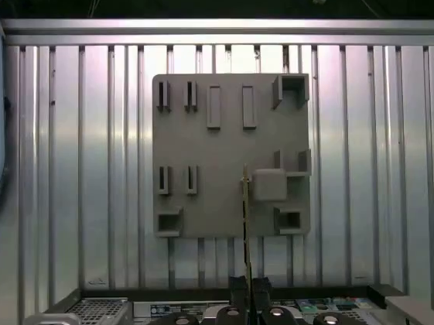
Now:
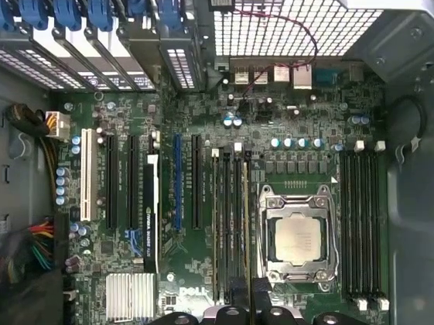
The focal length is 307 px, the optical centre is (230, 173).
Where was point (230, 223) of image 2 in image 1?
out of view
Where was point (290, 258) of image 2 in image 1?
out of view
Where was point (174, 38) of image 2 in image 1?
out of view
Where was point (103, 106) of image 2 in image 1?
out of view
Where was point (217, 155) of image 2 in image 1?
out of view
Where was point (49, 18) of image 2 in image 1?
out of view
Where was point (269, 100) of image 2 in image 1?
out of view
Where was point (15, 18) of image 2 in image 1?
out of view
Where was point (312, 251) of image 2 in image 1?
out of view
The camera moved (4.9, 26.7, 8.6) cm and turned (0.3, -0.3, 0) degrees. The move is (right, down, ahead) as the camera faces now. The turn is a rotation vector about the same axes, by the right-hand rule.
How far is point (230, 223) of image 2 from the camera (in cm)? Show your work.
Match in image 1: out of view, so can't triangulate
Estimated depth ~ 29.5 cm
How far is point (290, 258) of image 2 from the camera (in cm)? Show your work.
Match in image 1: out of view, so can't triangulate
Estimated depth ~ 28.9 cm
